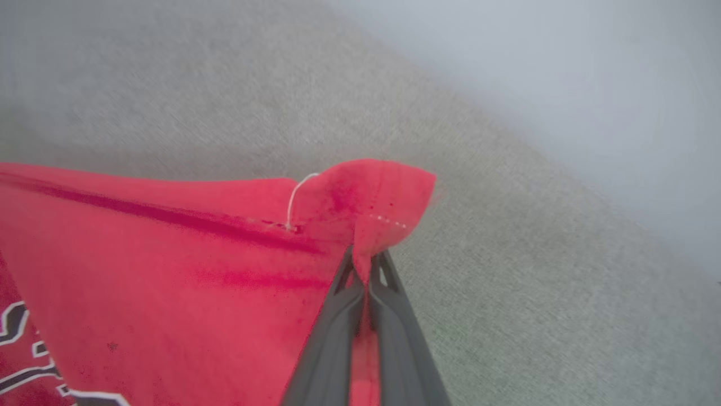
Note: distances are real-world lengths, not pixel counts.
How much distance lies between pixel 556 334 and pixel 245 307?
0.656ft

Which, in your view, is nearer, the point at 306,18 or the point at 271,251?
the point at 271,251

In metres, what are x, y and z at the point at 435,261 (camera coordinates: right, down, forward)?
(0.051, 0.041, 0.185)

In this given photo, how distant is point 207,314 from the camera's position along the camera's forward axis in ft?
0.563

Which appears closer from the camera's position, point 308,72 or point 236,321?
point 236,321

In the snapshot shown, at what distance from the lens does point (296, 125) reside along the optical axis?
8.26 inches

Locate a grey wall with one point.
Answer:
(562, 73)

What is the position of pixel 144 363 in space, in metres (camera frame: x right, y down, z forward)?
(-0.128, 0.097, 0.160)

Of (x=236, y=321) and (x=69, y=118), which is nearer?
(x=236, y=321)

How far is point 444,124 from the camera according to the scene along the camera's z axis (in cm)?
20.9

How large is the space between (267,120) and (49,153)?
0.180 metres

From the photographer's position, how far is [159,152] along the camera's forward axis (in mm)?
206

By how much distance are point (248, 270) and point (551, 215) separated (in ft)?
0.698

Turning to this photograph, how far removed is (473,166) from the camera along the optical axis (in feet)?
0.664

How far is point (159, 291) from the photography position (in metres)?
0.175

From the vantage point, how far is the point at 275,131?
0.209 metres

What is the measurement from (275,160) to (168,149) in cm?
8.3

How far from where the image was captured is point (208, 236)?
0.606ft
